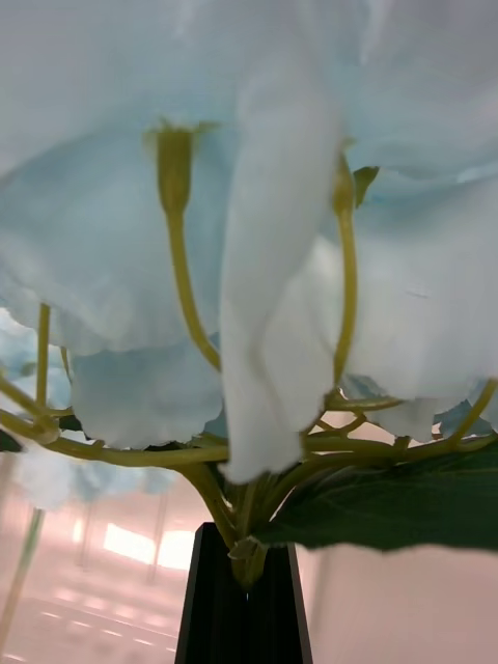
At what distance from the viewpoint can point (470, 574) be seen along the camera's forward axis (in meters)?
0.292

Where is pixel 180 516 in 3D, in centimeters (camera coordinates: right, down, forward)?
(-5.2, 14.3, 31.4)

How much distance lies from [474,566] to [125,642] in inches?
10.37

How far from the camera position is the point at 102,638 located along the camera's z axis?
0.301 m

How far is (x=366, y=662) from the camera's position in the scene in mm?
298

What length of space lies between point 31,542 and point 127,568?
0.083 meters

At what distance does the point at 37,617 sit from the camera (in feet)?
1.007

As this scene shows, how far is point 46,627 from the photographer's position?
302mm

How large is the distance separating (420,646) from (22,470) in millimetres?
332

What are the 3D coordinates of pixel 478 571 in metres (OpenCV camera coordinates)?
(0.168, 0.173, 0.291)

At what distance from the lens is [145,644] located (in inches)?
11.83

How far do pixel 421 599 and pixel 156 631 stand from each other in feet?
0.658

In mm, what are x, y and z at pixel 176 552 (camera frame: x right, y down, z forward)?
(-54, 170, 312)

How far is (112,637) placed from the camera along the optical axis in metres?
0.303

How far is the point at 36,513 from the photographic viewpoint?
327mm

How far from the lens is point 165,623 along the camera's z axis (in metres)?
0.308

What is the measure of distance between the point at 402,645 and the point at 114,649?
0.210 m

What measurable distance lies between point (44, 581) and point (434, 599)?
301 mm
